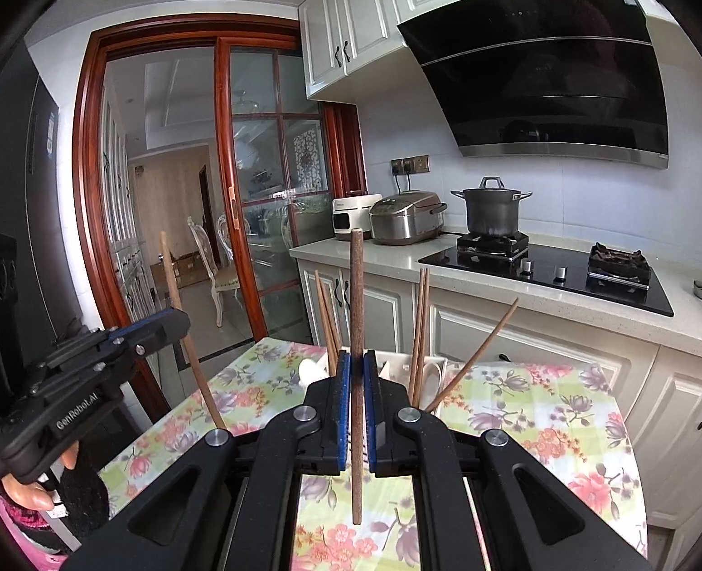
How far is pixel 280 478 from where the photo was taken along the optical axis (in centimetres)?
5.3

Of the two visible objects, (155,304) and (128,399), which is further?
(155,304)

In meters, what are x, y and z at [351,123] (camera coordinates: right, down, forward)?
(-0.001, -1.030, 1.564)

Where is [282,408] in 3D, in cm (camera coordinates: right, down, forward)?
(-12.3, 21.8, 45.4)

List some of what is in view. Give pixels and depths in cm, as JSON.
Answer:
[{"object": "white holder", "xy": [399, 363], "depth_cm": 32.3}, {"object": "floral tablecloth", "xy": [536, 422], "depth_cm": 32.4}]

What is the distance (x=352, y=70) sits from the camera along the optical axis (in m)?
1.000

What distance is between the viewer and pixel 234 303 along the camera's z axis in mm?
3201

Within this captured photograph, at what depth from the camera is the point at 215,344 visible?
2251 millimetres

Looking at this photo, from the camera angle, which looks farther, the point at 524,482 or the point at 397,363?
the point at 397,363

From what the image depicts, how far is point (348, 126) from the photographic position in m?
1.578

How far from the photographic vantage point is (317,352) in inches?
24.49

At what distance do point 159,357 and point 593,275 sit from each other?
292.1 cm

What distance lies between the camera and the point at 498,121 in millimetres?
812

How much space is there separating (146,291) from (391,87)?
312.7cm

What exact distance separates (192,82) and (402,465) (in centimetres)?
387.3

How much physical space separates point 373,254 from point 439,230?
37.1 cm

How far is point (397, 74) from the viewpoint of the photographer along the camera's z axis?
1.041 m

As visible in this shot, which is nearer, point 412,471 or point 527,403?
point 412,471
